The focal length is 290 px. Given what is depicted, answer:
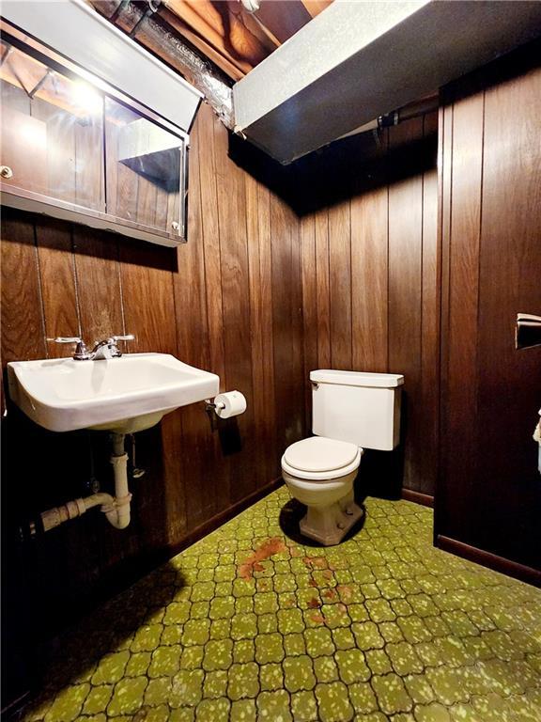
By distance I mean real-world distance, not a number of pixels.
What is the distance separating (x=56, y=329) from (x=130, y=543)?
0.89 meters

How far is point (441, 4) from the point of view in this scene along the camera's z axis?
886 mm

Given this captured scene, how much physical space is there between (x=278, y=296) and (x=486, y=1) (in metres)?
1.32

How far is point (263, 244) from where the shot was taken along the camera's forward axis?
5.68ft

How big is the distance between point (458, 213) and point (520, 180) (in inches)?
7.8

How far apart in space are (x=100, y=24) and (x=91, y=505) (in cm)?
152

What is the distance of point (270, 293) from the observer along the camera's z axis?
179 cm

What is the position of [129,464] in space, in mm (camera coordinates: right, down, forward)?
(-573, 421, 1193)

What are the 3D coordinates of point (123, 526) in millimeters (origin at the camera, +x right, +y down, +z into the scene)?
(-535, 603, 1071)

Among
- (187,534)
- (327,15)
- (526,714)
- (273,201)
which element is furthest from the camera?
(273,201)

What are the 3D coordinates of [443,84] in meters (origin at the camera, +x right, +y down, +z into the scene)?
(0.69, -1.10, 1.17)

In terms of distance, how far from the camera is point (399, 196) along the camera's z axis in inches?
62.8

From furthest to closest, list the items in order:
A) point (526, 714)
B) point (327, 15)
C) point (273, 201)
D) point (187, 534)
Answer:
point (273, 201), point (187, 534), point (327, 15), point (526, 714)

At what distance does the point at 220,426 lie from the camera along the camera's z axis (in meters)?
1.55

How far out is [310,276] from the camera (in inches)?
77.4

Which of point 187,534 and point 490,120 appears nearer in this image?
point 490,120

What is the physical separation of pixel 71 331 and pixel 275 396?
1.15 m

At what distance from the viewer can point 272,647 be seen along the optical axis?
946mm

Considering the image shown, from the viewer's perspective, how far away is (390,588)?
114cm

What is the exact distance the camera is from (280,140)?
1529 millimetres

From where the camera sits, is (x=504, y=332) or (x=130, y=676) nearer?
(x=130, y=676)

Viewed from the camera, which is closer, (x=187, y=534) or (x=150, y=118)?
(x=150, y=118)

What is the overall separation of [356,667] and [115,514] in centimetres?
91
